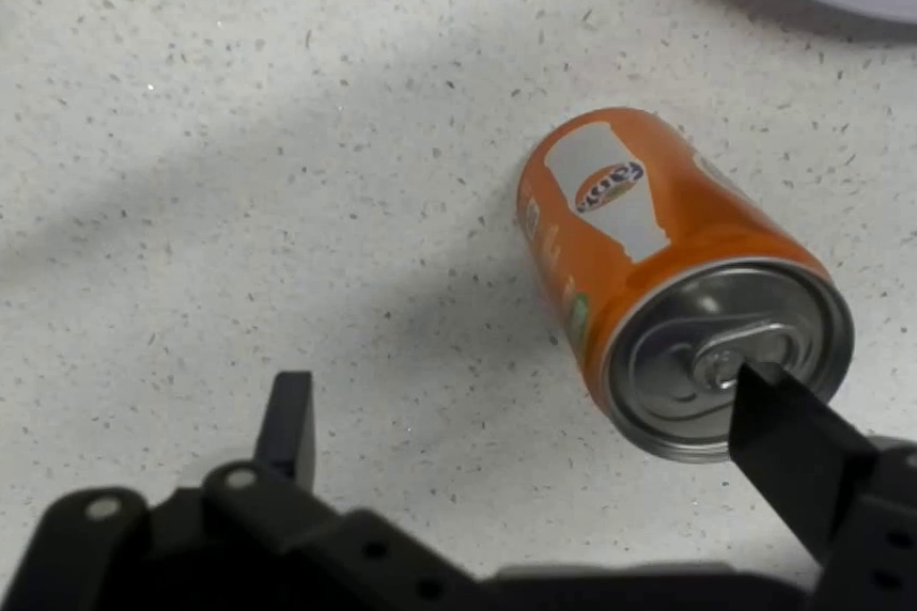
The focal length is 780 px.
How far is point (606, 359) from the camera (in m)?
0.170
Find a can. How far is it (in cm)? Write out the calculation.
Pixel: (690, 294)
Edges: (567, 334), (770, 219)
Size in pixels = √((770 − 567)² + (334 − 219)²) = 233 px
Actual size ≈ 5.0 cm
Distance = focal length × actual size ÷ size in pixels = 780 × 5.0 ÷ 233 = 16.7 cm
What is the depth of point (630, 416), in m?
0.180
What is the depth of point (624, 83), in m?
0.241
